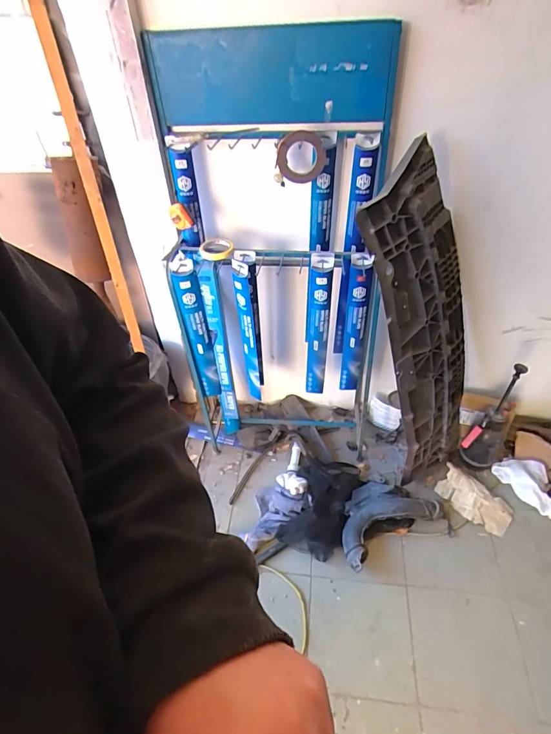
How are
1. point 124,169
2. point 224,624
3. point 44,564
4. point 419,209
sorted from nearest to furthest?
point 44,564
point 224,624
point 419,209
point 124,169

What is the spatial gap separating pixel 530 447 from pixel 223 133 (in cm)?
152.5

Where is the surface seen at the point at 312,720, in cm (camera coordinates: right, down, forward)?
(1.8, 16.9, 20.0)

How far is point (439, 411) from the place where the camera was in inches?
57.00

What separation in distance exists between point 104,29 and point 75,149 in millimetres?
345

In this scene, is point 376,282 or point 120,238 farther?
point 120,238

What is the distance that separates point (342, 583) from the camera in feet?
4.373

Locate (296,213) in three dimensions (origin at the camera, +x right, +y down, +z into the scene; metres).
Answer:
(0.059, -0.430, 1.163)

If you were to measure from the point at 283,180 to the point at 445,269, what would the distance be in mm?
520

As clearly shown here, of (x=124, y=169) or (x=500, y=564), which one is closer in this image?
(x=124, y=169)

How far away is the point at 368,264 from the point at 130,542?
100.3 centimetres

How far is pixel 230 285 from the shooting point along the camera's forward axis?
4.597 feet

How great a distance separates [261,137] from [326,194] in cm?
21.8

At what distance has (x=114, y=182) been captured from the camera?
1193 millimetres

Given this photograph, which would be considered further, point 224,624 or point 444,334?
point 444,334

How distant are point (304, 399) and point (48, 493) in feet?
5.305

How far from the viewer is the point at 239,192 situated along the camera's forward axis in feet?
3.971

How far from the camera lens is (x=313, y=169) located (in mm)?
1051

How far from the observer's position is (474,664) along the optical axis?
46.29 inches

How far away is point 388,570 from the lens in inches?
53.10

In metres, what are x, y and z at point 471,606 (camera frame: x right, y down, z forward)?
(0.603, 0.738, 1.281)

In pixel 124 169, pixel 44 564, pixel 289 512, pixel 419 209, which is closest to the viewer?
pixel 44 564

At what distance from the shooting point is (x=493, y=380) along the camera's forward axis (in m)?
1.560
